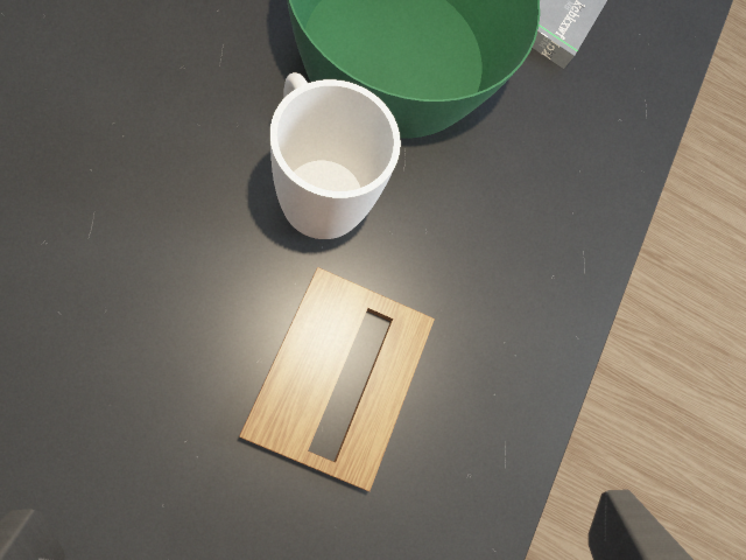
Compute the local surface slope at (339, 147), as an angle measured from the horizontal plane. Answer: ~83 deg
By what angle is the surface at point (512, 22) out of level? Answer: ~79 deg
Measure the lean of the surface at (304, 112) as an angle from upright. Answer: ~1 deg
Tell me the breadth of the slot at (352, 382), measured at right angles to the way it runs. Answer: ~21 millimetres
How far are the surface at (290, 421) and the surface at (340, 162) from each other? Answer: ~207 millimetres
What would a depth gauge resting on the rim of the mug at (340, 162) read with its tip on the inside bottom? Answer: ~94 millimetres
